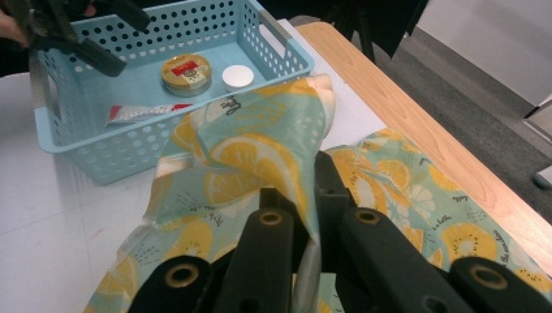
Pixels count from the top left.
Q1. Please verify whether the lens is less than 17 inches from point x=104, y=64.
A1. yes

Q2. I want to know how far point x=427, y=239 is from the camera.
A2. about 11.2 inches

Q3. Give the depth of point x=17, y=256 relative to the camera.
A3. about 10.8 inches

Q4. which of point x=524, y=99 and point x=526, y=213 does the camera see from farther away
A4. point x=524, y=99

Q5. i need the depth for point x=517, y=88
A5. about 53.1 inches

Q6. If you measured straight from point x=17, y=256 to point x=104, y=64 with a ruler, what would you get?
A6. about 8.1 inches

Q7. Depth estimate for point x=397, y=192, please.
A7. about 12.2 inches

Q8. Q: distance between point x=517, y=88 and point x=526, y=213?
A8. about 53.5 inches

